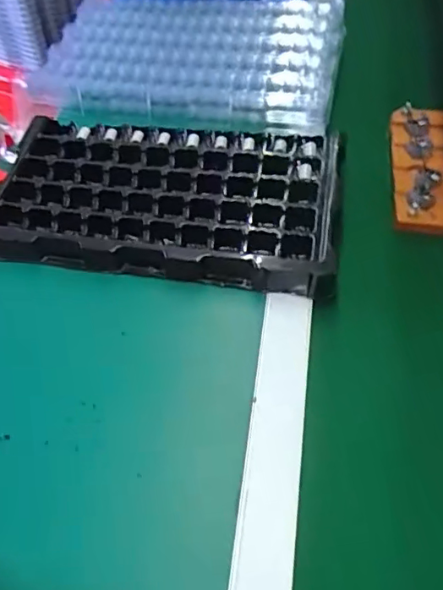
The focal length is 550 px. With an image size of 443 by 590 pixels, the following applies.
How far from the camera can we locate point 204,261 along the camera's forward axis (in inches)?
20.12

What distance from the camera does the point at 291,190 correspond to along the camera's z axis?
0.566 m

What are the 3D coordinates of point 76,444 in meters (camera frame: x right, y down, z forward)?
(-0.117, 0.120, 0.431)

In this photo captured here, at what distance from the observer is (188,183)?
572mm

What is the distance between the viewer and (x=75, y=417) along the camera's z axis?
0.445 metres

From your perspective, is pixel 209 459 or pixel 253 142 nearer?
pixel 209 459

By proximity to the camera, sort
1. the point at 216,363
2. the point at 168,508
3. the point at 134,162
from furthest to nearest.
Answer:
the point at 134,162 → the point at 216,363 → the point at 168,508

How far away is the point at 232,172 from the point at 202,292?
0.143 m

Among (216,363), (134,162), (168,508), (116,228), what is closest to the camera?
(168,508)

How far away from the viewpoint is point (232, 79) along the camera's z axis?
66.2 cm

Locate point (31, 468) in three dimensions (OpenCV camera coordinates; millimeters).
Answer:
(-151, 138, 421)

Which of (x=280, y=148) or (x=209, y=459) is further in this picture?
(x=280, y=148)

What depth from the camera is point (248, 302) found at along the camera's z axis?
506 mm

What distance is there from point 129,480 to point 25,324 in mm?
181

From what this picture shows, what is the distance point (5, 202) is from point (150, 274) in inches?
6.95

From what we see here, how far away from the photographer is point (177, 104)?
2.146ft

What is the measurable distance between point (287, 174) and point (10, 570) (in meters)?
0.438

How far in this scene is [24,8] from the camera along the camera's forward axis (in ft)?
3.385

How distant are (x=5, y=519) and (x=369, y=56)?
2.472 ft

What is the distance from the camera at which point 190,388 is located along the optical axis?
46.2cm

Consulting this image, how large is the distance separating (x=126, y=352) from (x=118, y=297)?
0.203 feet

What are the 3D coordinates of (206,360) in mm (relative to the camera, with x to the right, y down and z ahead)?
(-13, 57, 475)
